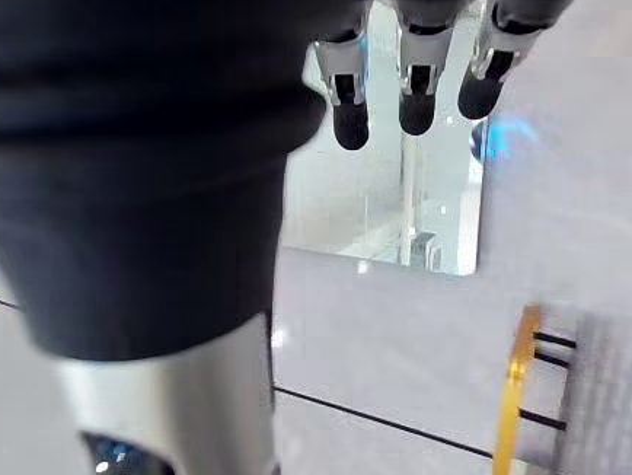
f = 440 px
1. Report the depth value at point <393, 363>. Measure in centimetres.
It's roughly 45.8 centimetres from the lens.
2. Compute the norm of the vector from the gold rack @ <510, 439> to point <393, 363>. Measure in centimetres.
roughly 17.1 centimetres
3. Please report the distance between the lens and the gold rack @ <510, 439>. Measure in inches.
Roughly 11.7 inches from the viewpoint.
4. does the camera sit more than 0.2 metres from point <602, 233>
Yes.
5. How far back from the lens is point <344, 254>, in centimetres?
Approximately 46.1 centimetres.
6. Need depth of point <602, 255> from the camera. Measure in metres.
It's about 0.340 metres away.
